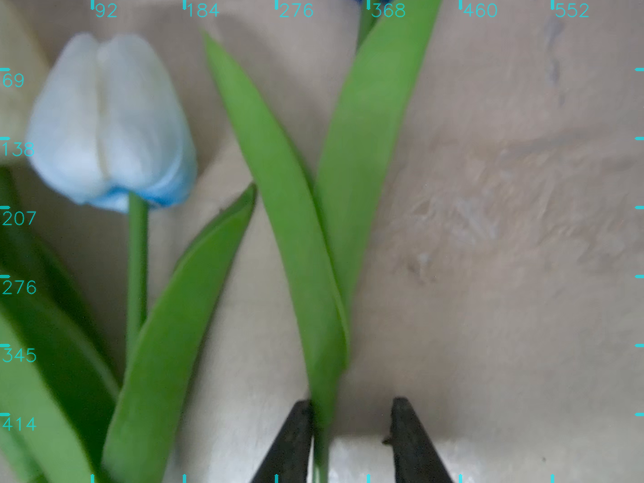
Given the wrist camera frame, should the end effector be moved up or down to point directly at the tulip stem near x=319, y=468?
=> down
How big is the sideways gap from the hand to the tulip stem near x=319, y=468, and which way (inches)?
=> left by 0.4
